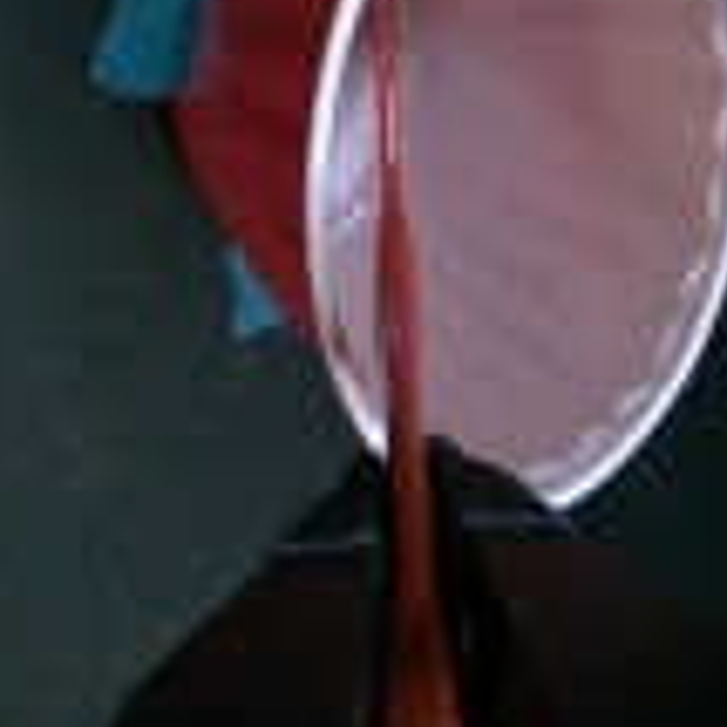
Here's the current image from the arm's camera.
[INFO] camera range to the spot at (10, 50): 24.4 centimeters
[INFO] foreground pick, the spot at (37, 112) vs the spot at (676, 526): The spot at (37, 112)
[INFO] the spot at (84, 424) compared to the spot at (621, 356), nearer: The spot at (621, 356)
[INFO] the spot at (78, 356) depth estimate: 26.7 centimeters
